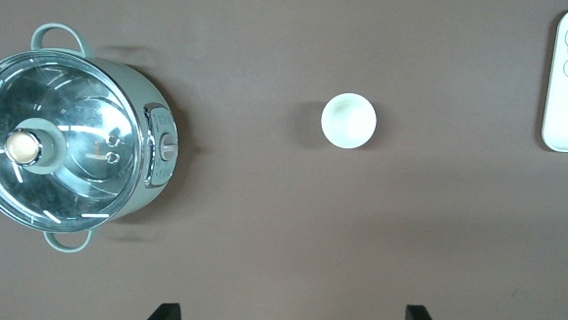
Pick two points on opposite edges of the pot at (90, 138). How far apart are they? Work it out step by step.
Actual size ≈ 26.3 cm
Edge pixels: (16, 220), (124, 64)
Size in the image = √((124 - 16)² + (220 - 64)²) = 190 px
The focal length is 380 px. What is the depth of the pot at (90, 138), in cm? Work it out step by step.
Distance = focal length · actual size / size in the image = 380 · 26.3 / 190 = 52.6 cm
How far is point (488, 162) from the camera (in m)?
0.620
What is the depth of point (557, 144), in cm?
60.6
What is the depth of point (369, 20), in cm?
59.0
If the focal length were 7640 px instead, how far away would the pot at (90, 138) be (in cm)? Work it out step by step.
Distance = focal length · actual size / size in the image = 7640 · 26.3 / 190 = 1057.5 cm
